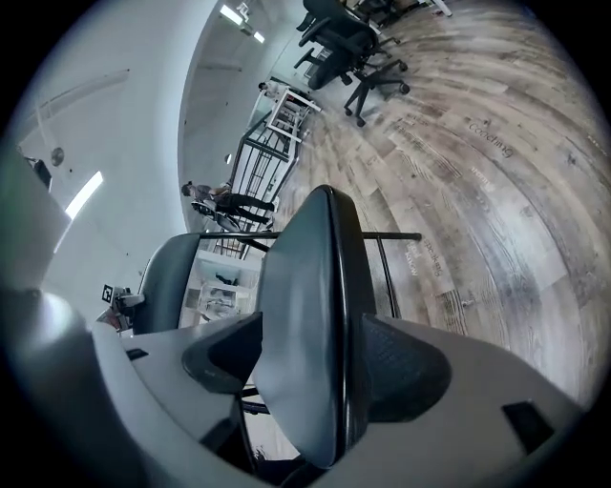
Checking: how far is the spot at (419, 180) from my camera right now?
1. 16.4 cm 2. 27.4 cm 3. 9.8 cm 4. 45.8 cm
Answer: 4
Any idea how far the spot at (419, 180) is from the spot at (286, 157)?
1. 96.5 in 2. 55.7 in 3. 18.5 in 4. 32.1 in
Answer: 1
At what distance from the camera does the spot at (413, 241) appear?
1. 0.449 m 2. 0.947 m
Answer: 1
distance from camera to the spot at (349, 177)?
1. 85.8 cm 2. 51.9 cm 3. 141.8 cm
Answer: 1
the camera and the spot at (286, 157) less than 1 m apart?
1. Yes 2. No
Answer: 2
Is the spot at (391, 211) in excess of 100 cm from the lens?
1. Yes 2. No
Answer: 2
